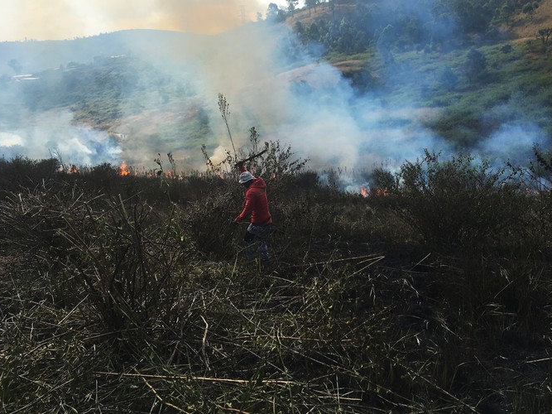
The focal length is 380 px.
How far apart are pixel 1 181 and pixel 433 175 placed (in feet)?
34.7

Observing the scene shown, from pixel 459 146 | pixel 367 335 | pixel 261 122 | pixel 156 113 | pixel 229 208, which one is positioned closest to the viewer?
pixel 367 335

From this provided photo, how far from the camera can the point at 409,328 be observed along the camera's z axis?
11.0 feet

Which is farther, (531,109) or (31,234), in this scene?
(531,109)

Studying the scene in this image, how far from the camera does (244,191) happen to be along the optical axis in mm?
6664

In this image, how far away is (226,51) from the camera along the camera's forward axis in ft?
232

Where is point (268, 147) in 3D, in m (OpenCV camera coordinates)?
(-0.15, -1.25, 8.09)

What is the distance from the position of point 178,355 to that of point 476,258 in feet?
11.5

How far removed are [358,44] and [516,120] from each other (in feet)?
108

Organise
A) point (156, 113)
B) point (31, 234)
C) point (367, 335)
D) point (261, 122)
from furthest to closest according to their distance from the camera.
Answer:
1. point (156, 113)
2. point (261, 122)
3. point (31, 234)
4. point (367, 335)

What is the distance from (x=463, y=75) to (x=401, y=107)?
27.2 ft

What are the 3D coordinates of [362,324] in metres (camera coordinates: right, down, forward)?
(0.67, 0.91, 2.95)

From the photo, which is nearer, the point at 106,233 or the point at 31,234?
the point at 106,233

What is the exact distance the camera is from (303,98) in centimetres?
3657

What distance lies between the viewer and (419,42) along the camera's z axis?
49073 millimetres

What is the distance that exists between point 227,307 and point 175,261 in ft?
1.84

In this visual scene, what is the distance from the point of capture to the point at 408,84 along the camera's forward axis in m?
37.8

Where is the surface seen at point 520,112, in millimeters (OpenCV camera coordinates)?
(16487, -6377, 25292)

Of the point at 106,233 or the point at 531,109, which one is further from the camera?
the point at 531,109

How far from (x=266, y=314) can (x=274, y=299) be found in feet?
1.06

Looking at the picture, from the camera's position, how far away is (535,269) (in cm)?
399

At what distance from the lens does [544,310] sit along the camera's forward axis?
3.43 metres

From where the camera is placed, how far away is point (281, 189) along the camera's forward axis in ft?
24.1
